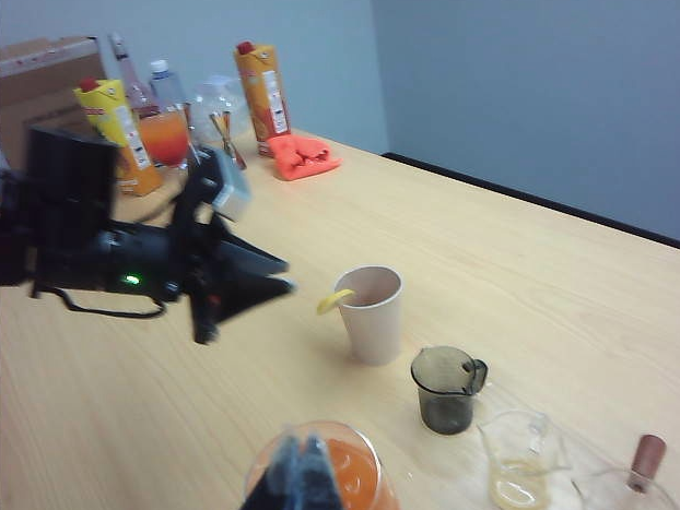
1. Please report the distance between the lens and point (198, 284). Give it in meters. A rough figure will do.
About 0.39 meters from the camera.
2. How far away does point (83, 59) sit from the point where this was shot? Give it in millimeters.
It's roughly 1037 millimeters from the lens.
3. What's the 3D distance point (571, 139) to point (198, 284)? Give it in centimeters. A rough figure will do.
Close to 181 centimeters.
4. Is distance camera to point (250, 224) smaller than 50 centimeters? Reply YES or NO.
NO.
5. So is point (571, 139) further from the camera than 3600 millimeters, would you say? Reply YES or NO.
NO.
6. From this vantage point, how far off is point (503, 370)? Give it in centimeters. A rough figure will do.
52 centimeters from the camera.
